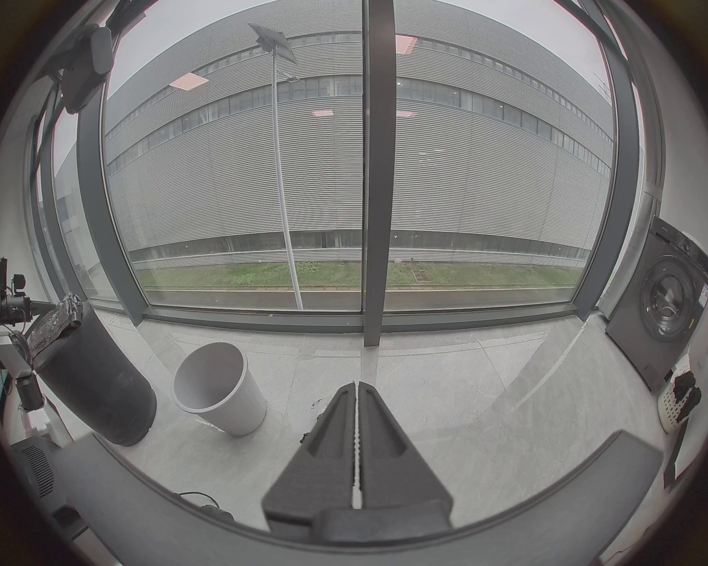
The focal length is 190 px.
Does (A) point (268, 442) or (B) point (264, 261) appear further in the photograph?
(B) point (264, 261)

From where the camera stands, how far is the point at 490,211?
635 millimetres

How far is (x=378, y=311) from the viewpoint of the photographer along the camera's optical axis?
0.671 m

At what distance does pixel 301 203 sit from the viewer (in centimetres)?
63.3

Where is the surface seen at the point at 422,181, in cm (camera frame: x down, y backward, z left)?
(-35.7, -60.0, -24.6)

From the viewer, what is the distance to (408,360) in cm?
70.4

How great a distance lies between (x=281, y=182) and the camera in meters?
0.590

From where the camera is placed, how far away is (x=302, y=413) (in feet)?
1.736

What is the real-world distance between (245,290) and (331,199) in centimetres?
56.5

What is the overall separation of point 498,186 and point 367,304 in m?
0.689

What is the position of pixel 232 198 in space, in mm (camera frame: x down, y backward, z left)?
(-319, -609, 454)

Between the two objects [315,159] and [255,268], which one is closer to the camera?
[315,159]

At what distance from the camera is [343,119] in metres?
0.492

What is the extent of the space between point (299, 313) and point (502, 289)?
101.5 centimetres

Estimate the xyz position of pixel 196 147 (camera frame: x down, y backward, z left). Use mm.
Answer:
(-512, -493, 587)

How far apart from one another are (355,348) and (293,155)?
2.466 feet

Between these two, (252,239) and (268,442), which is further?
(252,239)

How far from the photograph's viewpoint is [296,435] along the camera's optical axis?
469mm

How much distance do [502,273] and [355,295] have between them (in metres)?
0.722

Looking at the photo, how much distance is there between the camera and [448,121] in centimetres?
48.0

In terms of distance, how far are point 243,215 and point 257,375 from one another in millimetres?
610
